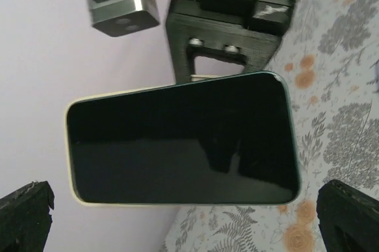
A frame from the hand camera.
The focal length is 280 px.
By how much, and which way, is the phone at (181, 139) off to the side of the gripper? Reply in plain English.
Best guess: 0.1 centimeters left.
What is the forward (approach-axis) distance from the jaw tips to the phone at (181, 139)? Reply in plain English.
6.7 centimeters ahead.
